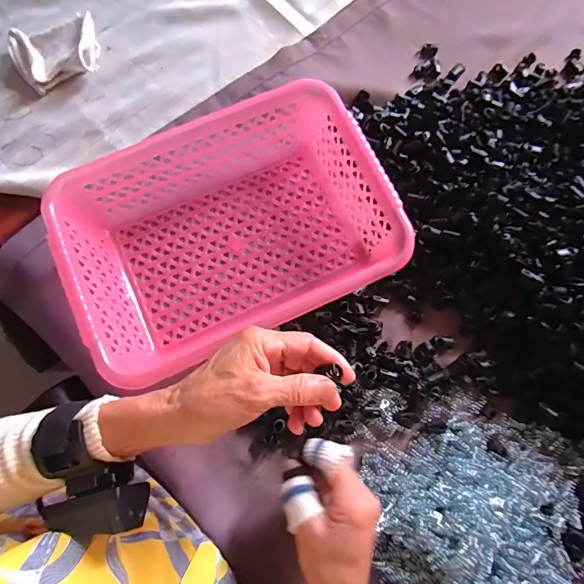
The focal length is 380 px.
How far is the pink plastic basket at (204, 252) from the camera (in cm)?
39.7
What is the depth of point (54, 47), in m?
0.459
